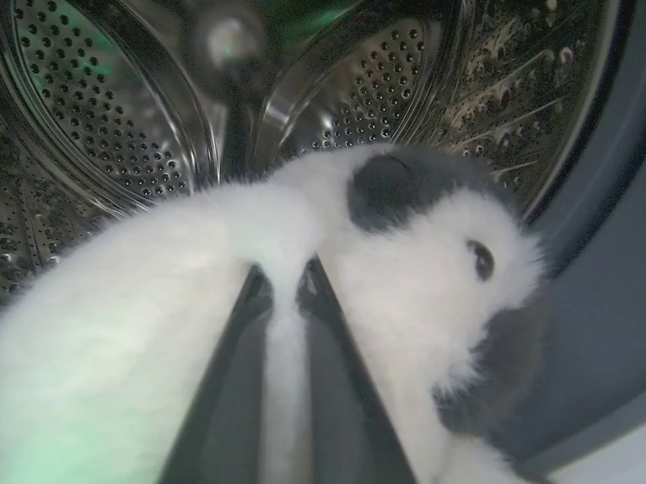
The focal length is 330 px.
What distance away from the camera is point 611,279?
0.121 metres

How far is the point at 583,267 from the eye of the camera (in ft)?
0.424

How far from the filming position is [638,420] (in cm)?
11.5

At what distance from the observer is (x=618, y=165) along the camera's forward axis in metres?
0.121

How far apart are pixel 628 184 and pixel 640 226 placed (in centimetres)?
1.5

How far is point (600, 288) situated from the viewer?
124 millimetres

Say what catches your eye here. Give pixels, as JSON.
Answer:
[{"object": "plush toy", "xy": [122, 316]}, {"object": "steel drum", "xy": [102, 134]}]

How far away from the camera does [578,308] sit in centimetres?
12.9

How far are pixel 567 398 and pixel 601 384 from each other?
1.2 centimetres

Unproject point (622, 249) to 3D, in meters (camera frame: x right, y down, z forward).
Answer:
(0.103, 0.003, 0.119)

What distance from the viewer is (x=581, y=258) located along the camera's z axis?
13.1cm

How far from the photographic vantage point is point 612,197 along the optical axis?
0.403ft

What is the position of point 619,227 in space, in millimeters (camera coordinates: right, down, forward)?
(103, -5, 120)
